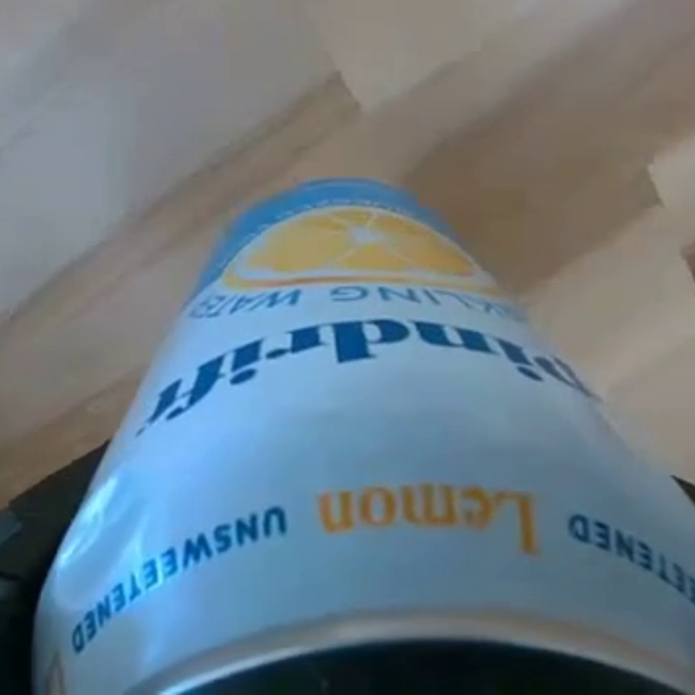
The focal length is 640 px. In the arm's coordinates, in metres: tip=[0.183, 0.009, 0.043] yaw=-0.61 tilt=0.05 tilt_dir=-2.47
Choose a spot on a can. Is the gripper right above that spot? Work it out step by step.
Can: at (374, 489)
Where the gripper would land: (340, 337)
Gap right in the image ~ -0.003 m
Gap up in the image ~ 0.031 m (as if seen from straight overhead; perspective puts the point's pixel below the landing spot)
Image right, in the arm's axes = (cos(yaw), sin(yaw)) = (cos(-0.61), sin(-0.61)) = (0.820, -0.573)
Image up, in the arm's axes = (-sin(yaw), cos(yaw)) = (0.573, 0.820)
Move = gap right * image right + gap up * image up = -0.003 * (0.820, -0.573) + 0.031 * (0.573, 0.820) = (0.015, 0.027) m
Target = tip + move = (0.183, 0.009) + (0.015, 0.027) = (0.198, 0.036) m
Distance to move = sqrt(0.015**2 + 0.027**2) = 0.031 m
Lined up (within 0.02 m)? 0.031 >= 0.02, so no
